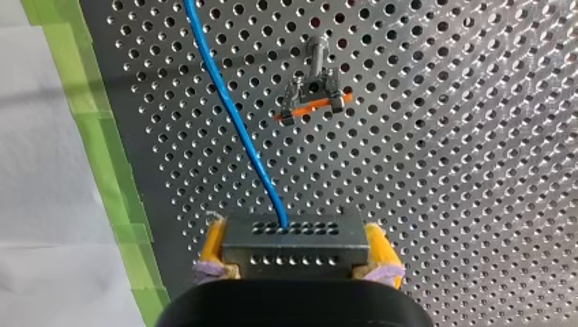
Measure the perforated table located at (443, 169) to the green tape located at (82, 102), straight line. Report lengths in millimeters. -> 346 millimeters
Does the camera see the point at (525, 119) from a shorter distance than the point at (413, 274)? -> Yes
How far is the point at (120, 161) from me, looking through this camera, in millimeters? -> 414 millimeters
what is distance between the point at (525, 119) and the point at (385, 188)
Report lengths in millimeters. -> 136 millimeters
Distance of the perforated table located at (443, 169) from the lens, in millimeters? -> 389 millimeters
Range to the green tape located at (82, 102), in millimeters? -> 388 millimeters
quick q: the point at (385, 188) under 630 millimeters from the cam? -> Yes
